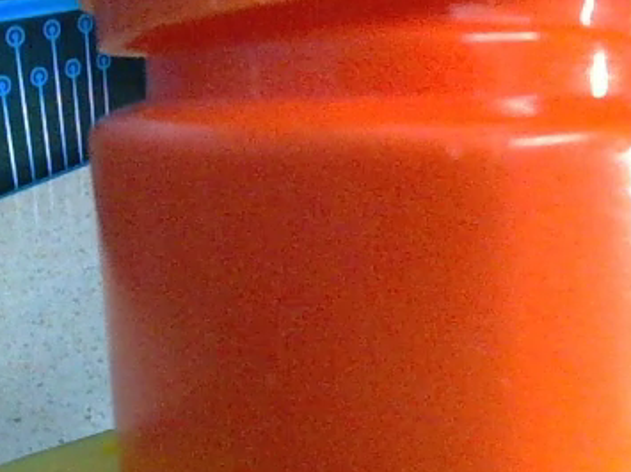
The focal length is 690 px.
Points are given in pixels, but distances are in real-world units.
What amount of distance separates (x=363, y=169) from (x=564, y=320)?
0.017 metres

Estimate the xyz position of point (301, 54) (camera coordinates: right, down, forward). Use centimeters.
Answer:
(-0.1, -1.2, 4.7)

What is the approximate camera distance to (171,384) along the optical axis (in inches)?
2.08

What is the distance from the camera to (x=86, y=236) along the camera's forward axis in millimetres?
572

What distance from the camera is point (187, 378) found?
0.052 m

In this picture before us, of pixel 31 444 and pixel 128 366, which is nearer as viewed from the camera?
pixel 128 366

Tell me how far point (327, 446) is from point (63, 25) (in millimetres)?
662

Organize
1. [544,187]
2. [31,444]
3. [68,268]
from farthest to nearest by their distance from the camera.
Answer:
[68,268]
[31,444]
[544,187]

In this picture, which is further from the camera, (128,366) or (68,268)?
(68,268)

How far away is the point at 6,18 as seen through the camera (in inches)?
23.19

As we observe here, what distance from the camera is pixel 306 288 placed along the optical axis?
46 millimetres

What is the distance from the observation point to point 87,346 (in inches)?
18.08

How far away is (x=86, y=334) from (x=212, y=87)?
1.468 ft

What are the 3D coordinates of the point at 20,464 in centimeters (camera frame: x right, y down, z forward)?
(-3.1, 2.4, 7.7)

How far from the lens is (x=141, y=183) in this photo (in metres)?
0.051

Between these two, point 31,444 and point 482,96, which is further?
point 31,444

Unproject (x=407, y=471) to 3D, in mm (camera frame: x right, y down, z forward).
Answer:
(6, 16, 48)

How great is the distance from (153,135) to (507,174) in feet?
0.081

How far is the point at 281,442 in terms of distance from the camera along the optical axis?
0.162 ft

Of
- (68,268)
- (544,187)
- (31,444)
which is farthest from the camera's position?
(68,268)

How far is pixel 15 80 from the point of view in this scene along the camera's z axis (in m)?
0.617

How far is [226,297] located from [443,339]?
0.049 ft
